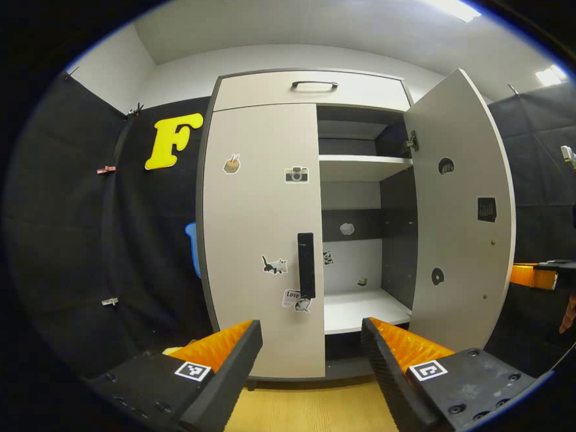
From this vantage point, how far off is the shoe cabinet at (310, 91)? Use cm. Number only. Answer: 44.1
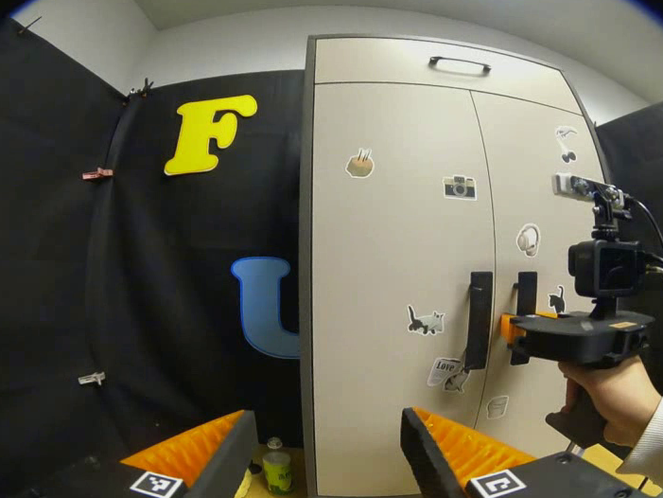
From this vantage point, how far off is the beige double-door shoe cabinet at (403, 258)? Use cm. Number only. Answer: 39.5
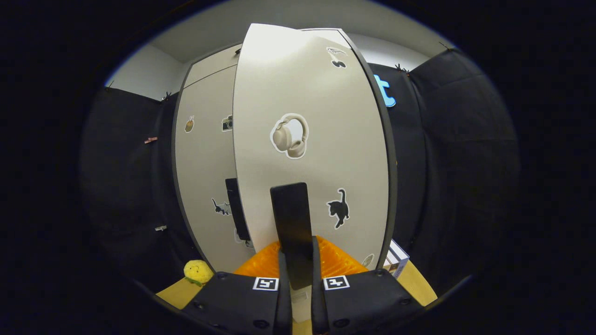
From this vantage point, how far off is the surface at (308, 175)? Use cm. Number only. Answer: 14.3
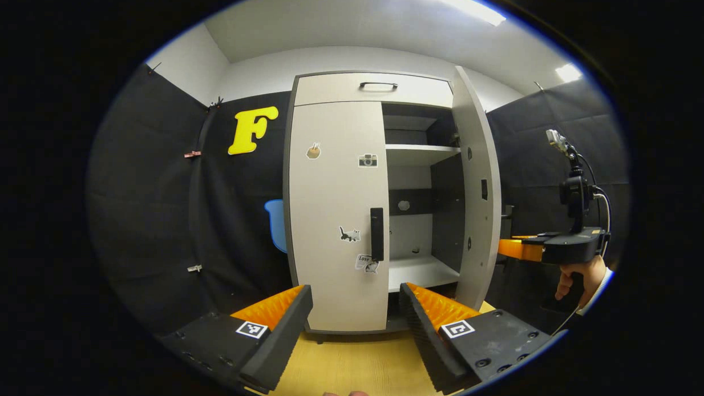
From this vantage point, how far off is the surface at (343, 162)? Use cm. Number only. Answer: 45.9
